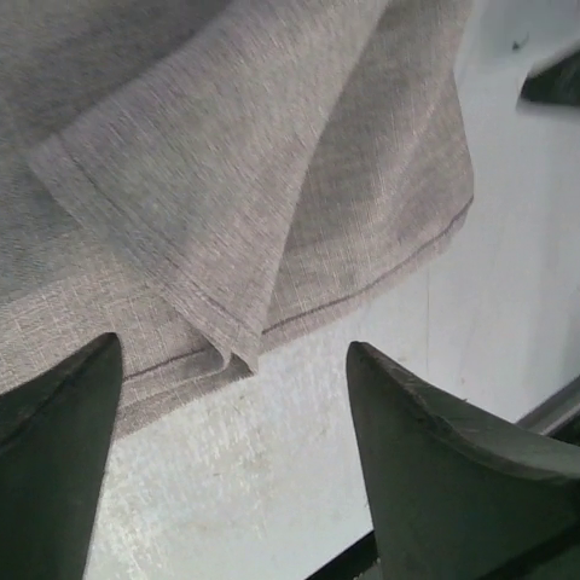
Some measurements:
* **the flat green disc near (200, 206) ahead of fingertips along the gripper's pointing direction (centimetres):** no flat green disc in this image
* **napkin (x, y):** (207, 242)
